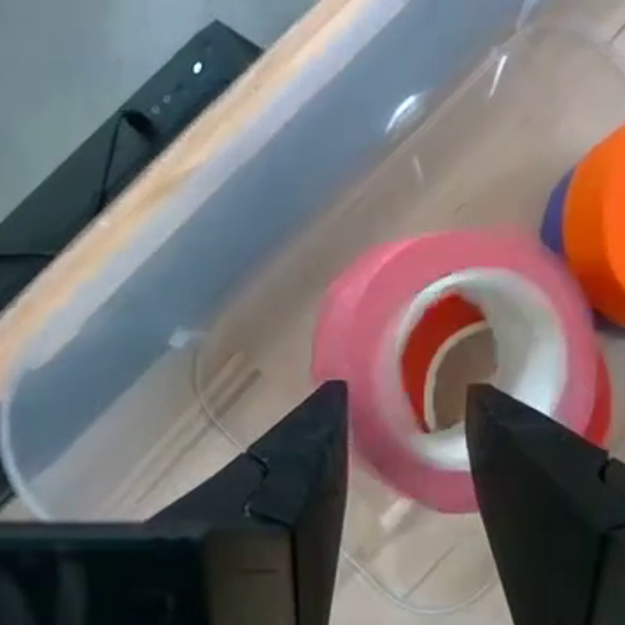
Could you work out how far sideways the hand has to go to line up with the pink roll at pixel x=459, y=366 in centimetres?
Best guess: 2.0 centimeters right.
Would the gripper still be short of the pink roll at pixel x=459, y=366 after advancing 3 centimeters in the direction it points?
yes
